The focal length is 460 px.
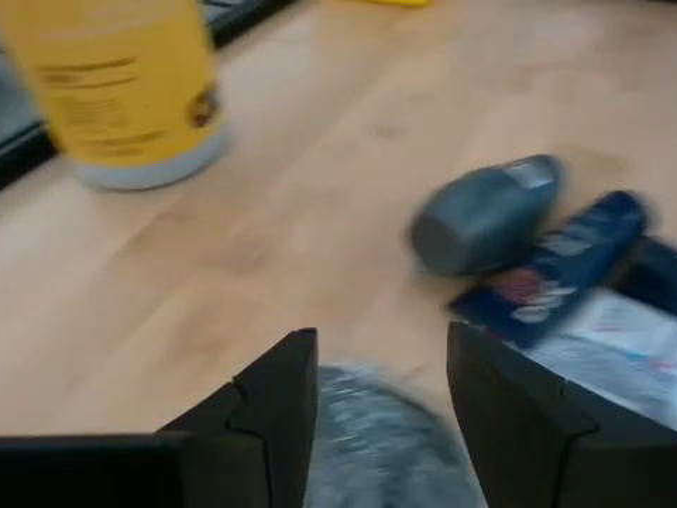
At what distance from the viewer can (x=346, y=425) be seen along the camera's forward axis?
0.582ft

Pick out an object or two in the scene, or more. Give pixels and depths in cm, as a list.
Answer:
- grey disc [374,438]: 17.4 cm

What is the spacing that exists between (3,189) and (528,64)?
402mm

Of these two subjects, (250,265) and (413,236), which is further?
(250,265)

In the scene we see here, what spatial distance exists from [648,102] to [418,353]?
0.897ft

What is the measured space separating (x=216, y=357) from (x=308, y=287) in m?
0.056

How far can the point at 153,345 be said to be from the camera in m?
0.211

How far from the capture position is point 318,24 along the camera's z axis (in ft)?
1.490

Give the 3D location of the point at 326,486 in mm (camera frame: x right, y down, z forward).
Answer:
(-4, 83, 161)

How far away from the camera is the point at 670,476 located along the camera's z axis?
43mm

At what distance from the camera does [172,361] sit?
20.5 centimetres

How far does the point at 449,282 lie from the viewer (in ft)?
0.743

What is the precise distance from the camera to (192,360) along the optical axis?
0.205 metres

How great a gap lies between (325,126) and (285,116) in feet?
0.114

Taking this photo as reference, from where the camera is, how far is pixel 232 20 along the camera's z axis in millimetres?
432

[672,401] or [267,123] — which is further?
[267,123]

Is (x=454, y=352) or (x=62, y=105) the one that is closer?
(x=454, y=352)

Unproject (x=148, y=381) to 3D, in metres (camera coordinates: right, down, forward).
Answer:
(-0.083, 0.056, 0.198)
